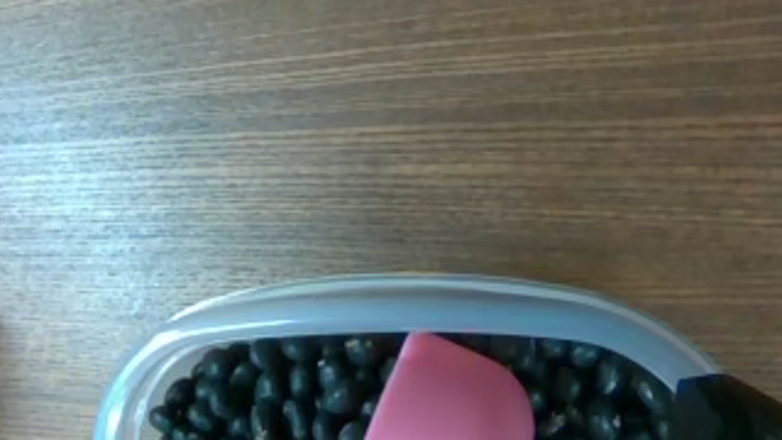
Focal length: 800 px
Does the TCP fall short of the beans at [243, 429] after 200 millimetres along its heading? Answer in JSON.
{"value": false}
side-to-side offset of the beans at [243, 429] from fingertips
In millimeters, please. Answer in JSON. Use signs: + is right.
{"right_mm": -17}
